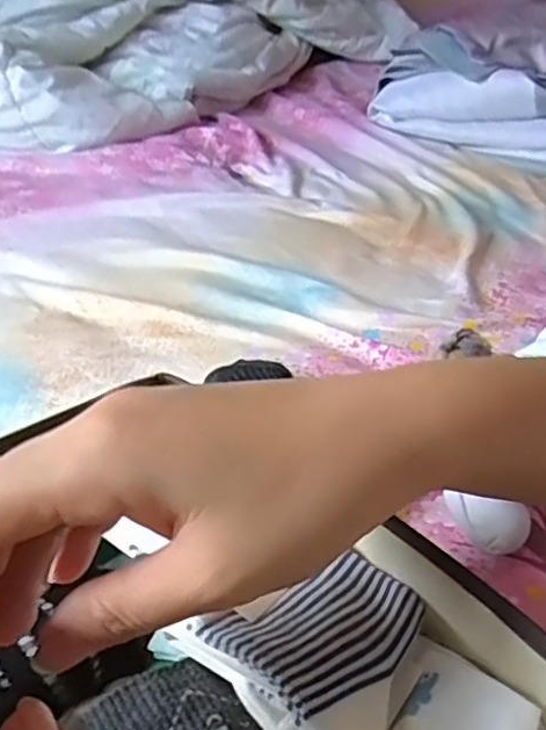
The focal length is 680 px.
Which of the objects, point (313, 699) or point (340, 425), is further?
point (313, 699)

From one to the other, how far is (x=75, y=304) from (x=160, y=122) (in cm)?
40.9

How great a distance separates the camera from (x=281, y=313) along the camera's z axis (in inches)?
26.16

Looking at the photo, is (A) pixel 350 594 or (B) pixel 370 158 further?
(B) pixel 370 158

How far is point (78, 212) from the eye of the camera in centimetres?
86.8

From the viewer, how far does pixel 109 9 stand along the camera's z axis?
44.22 inches

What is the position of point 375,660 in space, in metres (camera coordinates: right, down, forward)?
(0.038, 0.111, 0.236)

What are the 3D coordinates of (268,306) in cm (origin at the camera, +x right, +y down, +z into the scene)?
(0.3, -4.8, 67.7)

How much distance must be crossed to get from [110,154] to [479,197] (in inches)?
18.40

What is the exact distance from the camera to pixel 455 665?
240 mm

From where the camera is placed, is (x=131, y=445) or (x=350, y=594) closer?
(x=131, y=445)

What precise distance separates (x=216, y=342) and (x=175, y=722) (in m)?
0.42

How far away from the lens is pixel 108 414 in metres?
0.18

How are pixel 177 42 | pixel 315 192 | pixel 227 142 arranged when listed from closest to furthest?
pixel 315 192, pixel 227 142, pixel 177 42

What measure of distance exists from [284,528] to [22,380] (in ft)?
1.60

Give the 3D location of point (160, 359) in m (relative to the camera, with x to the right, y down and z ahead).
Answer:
(-0.090, 0.002, 0.636)

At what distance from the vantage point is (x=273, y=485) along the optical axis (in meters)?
0.17

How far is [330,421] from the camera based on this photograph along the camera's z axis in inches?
7.13

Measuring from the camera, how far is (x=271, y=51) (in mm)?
1154

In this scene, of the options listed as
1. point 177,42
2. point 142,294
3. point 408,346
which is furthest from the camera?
point 177,42

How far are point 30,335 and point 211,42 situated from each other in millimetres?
652

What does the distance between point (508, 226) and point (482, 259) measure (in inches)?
3.53

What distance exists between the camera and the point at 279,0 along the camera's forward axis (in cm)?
122.9
